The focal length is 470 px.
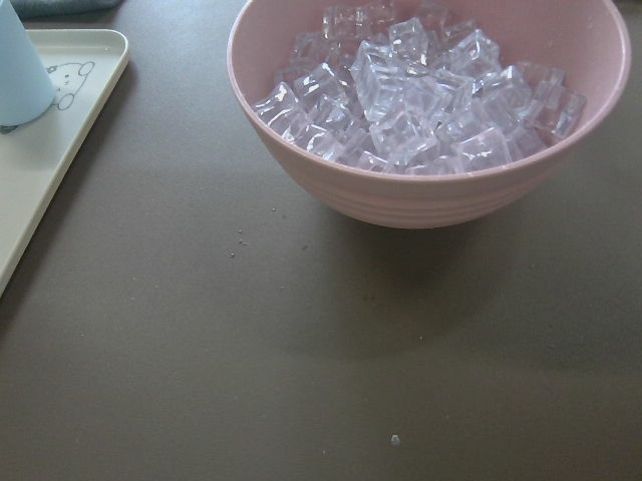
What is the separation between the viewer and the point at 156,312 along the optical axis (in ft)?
0.935

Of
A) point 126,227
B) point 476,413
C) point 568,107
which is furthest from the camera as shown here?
point 126,227

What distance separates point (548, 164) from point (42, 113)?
0.383m

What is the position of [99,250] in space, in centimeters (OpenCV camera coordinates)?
(-14.9, 0.5, 31.4)

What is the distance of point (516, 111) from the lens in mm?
254

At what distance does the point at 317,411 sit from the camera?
244mm

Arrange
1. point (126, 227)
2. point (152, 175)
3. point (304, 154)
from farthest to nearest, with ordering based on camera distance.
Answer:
point (152, 175) > point (126, 227) > point (304, 154)

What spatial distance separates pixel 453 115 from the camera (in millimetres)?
250

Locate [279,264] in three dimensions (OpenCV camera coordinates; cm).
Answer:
(-2.7, 1.3, 29.4)

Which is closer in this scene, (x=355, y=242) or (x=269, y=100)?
(x=269, y=100)

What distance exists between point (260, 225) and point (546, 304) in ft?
0.590

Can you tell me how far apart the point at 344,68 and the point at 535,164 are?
0.152 metres

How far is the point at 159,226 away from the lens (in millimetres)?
319

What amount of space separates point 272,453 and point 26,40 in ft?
1.158

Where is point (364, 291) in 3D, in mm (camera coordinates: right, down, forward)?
(26, 28, 277)

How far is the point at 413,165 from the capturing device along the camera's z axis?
230 millimetres

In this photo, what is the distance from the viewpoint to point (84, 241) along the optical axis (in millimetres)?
319

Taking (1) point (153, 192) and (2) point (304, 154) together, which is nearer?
(2) point (304, 154)

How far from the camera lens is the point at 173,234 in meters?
0.314

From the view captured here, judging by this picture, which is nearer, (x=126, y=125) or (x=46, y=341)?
(x=46, y=341)

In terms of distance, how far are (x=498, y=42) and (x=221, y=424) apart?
11.37 inches

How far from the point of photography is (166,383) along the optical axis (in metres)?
0.261

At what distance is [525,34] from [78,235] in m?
0.325
